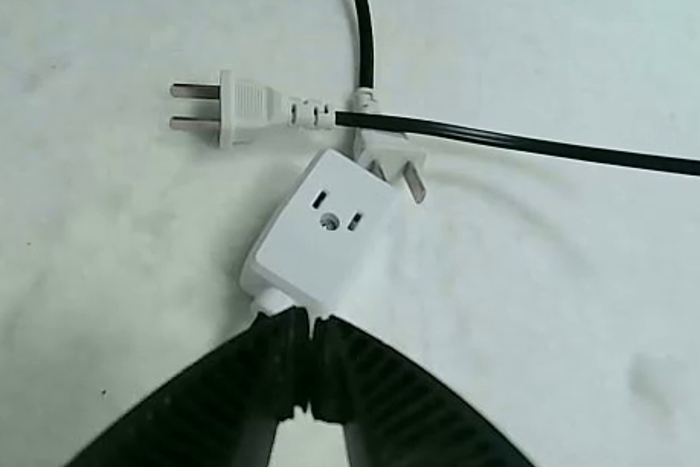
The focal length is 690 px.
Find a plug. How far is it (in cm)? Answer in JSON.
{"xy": [305, 260], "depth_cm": 21.1}
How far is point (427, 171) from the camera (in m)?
0.259
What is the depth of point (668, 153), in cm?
31.0
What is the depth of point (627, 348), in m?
0.249
